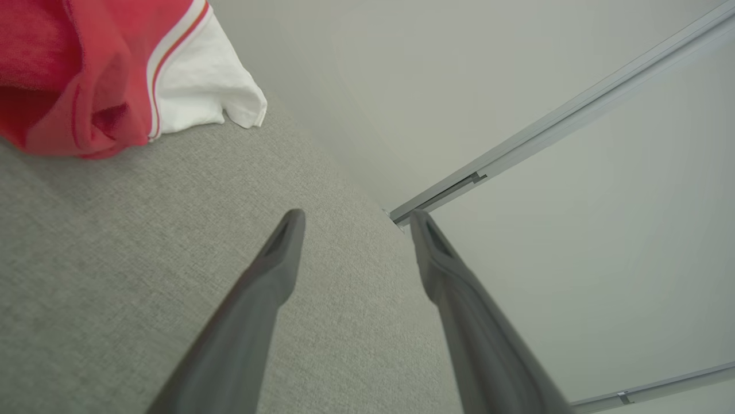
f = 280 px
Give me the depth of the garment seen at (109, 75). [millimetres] roughly 113 millimetres
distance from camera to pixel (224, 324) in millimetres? roughly 62 millimetres
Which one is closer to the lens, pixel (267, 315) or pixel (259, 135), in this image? pixel (267, 315)
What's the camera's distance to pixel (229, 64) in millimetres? roughly 226 millimetres
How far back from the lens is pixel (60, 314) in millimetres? roughly 118 millimetres
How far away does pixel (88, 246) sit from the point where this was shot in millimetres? roughly 137 millimetres
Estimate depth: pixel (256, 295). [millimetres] roughly 71 millimetres
